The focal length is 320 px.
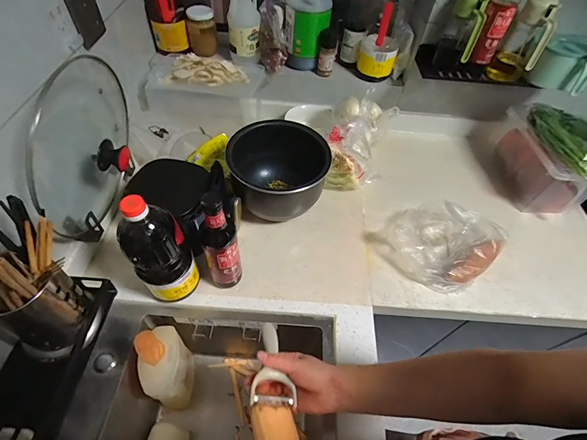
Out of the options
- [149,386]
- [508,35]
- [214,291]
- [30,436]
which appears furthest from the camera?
[508,35]

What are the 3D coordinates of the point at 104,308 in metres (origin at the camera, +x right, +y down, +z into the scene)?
(-0.329, 0.154, 0.560)

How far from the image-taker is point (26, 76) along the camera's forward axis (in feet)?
1.68

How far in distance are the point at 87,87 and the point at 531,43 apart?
0.97 m

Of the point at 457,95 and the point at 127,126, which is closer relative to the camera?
the point at 127,126

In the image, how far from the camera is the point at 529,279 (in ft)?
2.36

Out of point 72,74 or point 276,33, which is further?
point 276,33

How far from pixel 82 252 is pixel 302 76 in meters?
0.71

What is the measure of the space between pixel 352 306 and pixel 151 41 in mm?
866

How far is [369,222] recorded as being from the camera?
784 millimetres

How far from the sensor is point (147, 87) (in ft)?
2.60

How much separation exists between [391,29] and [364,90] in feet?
0.57

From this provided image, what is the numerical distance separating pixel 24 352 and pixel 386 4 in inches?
39.93

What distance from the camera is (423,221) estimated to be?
79.6cm

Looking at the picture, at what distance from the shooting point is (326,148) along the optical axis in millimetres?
720

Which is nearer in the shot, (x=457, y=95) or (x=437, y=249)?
(x=437, y=249)

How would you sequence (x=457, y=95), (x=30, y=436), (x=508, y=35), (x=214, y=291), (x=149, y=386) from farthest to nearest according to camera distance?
1. (x=457, y=95)
2. (x=508, y=35)
3. (x=214, y=291)
4. (x=149, y=386)
5. (x=30, y=436)

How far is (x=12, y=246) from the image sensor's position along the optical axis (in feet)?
1.40

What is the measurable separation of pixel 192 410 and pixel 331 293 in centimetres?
42.1

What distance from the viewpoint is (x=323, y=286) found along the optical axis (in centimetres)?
68.0

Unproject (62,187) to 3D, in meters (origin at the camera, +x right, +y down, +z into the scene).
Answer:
(-0.430, -0.061, 0.601)

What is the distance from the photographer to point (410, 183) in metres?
0.89

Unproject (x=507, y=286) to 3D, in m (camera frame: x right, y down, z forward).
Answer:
(0.469, 0.146, 0.706)
